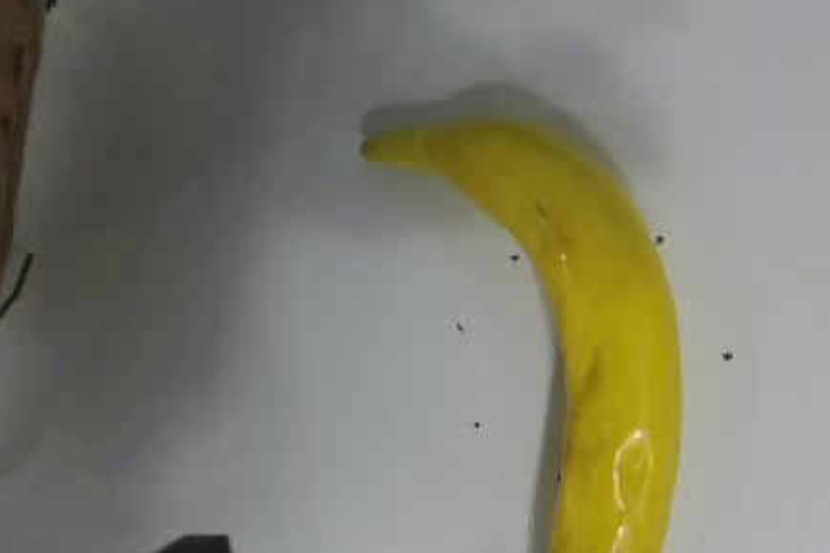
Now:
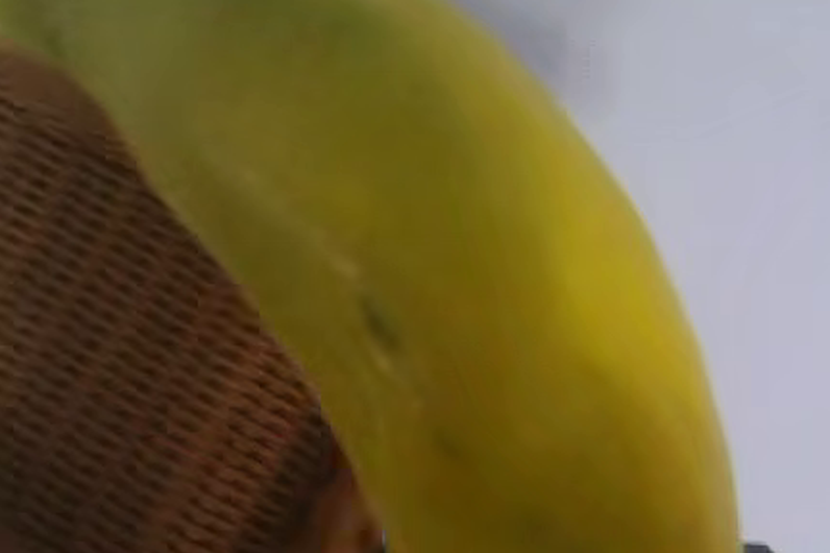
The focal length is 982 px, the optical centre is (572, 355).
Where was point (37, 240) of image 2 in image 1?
out of view
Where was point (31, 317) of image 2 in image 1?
out of view
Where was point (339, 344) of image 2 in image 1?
moved
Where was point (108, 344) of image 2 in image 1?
out of view
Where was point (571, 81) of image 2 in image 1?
out of view
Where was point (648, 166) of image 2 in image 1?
out of view
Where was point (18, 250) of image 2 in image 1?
out of view
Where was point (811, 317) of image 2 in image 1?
out of view
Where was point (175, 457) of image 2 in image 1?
out of view
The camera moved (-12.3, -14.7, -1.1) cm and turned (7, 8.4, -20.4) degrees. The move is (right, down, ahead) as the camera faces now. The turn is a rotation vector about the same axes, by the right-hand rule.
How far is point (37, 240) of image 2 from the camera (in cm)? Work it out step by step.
Same point in image 1: out of view, so can't triangulate
Estimated depth: about 31.1 cm
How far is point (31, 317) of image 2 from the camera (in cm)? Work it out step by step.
Same point in image 1: out of view, so can't triangulate
Estimated depth: about 31.1 cm
